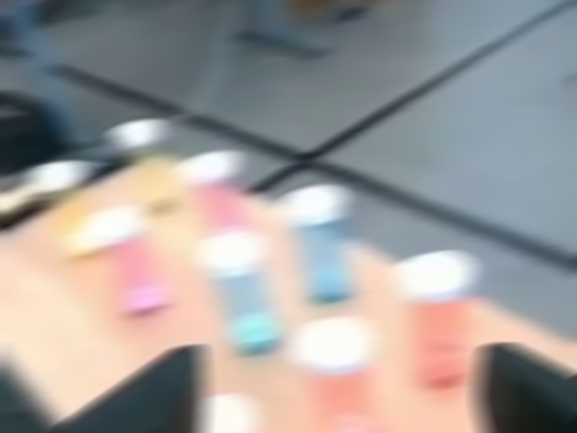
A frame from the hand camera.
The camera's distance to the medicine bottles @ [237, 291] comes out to 0.34m.
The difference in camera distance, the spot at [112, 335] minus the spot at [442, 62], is -2.74m.
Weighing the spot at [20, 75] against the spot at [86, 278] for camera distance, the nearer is the spot at [86, 278].
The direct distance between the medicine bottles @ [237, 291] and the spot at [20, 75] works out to 3.76m.
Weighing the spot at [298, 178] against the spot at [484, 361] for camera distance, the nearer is the spot at [484, 361].
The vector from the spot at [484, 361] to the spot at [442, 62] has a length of 3.17m.
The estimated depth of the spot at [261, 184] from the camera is 2.57m.
